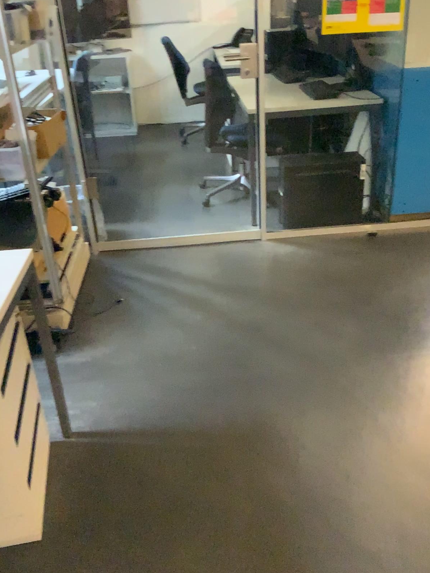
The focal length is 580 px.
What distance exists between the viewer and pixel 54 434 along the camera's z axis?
2074 mm

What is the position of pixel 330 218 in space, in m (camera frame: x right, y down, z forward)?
(0.70, -0.42, 3.50)

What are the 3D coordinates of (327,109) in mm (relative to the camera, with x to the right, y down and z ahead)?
(687, -1078, 3475)

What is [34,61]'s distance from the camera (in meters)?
2.52

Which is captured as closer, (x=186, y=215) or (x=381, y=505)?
(x=381, y=505)

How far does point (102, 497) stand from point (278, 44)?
349 cm

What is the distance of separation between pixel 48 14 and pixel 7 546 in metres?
2.10

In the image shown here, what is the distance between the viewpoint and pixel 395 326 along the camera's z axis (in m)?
2.56

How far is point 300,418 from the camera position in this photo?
2085mm

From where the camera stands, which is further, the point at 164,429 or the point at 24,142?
the point at 24,142

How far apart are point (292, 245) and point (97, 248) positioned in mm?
1144

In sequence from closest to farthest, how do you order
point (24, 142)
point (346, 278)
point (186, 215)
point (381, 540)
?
point (381, 540), point (24, 142), point (346, 278), point (186, 215)

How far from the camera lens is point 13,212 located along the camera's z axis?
9.04 ft

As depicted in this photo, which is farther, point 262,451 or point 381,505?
point 262,451

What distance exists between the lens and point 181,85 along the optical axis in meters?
3.80

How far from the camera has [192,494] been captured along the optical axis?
182cm

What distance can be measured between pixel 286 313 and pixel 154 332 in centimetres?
63

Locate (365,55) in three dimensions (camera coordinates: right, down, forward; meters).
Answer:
(0.93, -1.42, 3.49)

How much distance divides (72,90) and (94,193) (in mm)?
971

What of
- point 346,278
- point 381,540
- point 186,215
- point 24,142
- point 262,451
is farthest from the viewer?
point 186,215

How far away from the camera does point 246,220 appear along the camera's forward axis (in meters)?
3.71

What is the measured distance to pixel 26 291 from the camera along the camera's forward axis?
1809 millimetres

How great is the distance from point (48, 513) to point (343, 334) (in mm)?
1394
